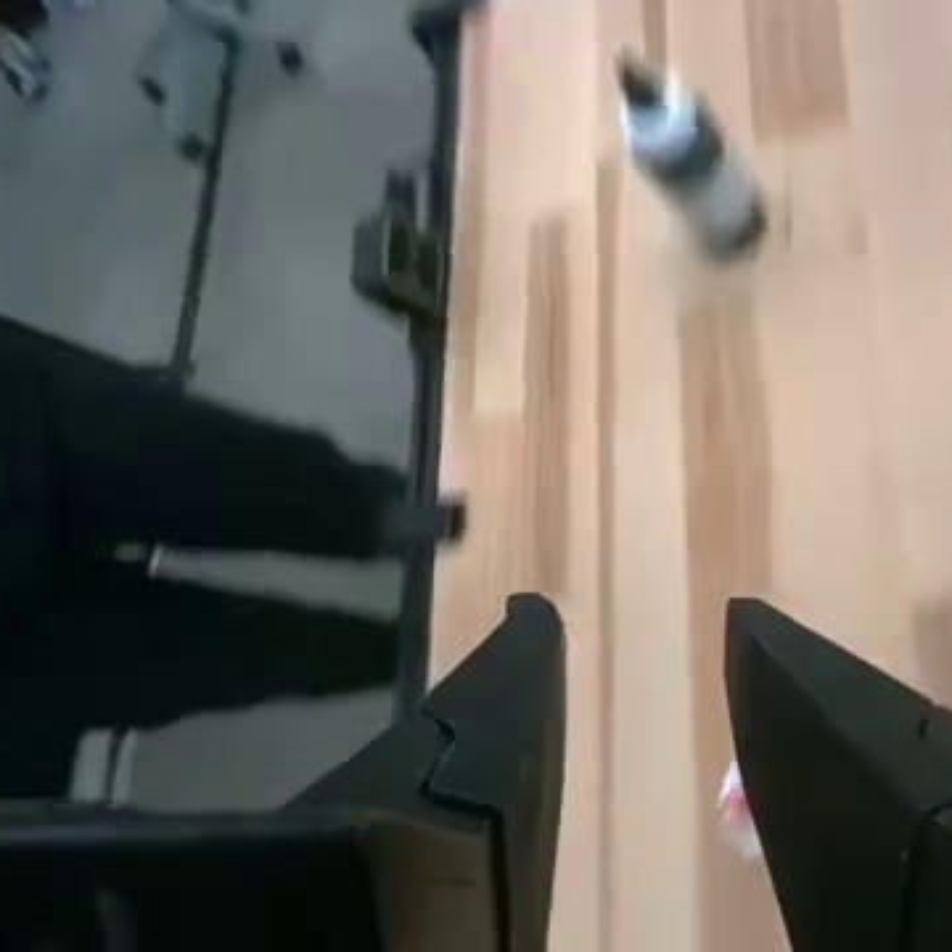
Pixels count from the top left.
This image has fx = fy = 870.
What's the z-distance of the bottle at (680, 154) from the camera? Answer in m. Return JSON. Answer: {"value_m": 0.340}
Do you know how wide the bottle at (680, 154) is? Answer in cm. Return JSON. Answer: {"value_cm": 3.3}
